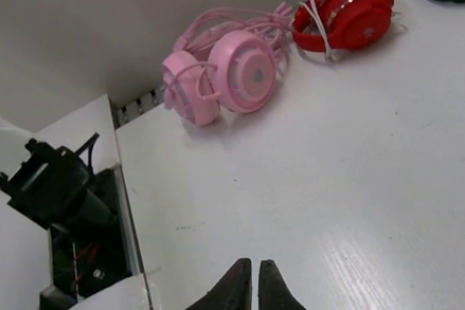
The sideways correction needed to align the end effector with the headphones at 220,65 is six centimetres to the left.
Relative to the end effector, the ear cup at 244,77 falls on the left.
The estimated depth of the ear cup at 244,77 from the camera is fifty-three centimetres.
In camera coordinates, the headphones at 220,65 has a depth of fifty-one centimetres.
